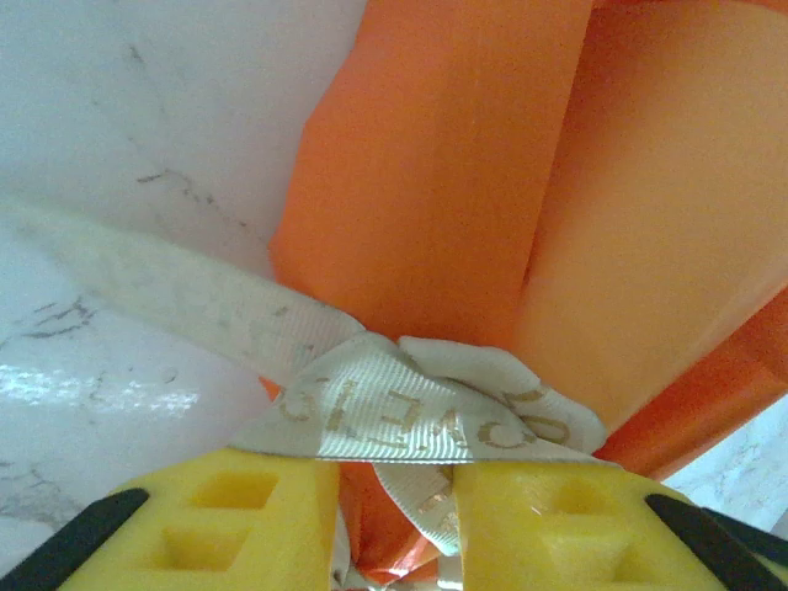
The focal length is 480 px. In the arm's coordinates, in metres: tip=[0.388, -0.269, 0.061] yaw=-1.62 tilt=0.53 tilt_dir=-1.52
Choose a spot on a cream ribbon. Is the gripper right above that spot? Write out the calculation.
Cream ribbon: at (369, 413)
Where the gripper would land: (397, 443)
Offset right in the image ≈ -0.011 m
Offset up in the image ≈ 0.020 m
Image right, in the arm's axes = (cos(yaw), sin(yaw)) = (cos(-1.62), sin(-1.62)) = (-0.049, -0.999)
Image up, in the arm's axes = (-sin(yaw), cos(yaw)) = (0.999, -0.049)
Move = offset right × image right + offset up × image up = -0.011 × (-0.049, -0.999) + 0.020 × (0.999, -0.049) = (0.021, 0.010) m
Target = tip + move = (0.388, -0.269) + (0.021, 0.010) = (0.409, -0.259) m
Distance to move = √(0.021² + 0.010²) = 0.023 m
Lined up (within 0.02 m)? 0.023 ≥ 0.02, so no
